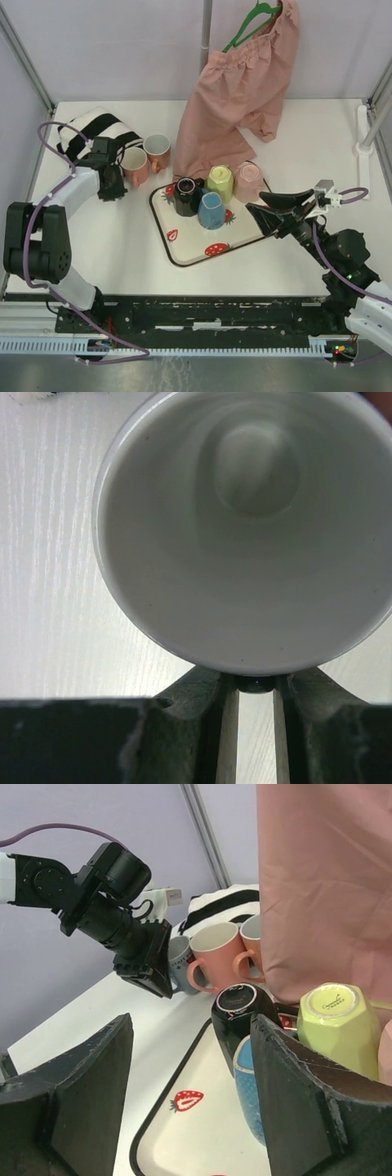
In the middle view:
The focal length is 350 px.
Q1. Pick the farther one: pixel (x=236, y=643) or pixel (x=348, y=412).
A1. pixel (x=236, y=643)

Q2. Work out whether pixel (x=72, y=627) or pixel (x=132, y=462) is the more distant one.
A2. pixel (x=72, y=627)

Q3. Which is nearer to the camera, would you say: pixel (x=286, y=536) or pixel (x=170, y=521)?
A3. pixel (x=170, y=521)

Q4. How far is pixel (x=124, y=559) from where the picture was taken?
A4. around 8.3 cm

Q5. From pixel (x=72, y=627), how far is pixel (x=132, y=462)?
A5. around 14.4 cm

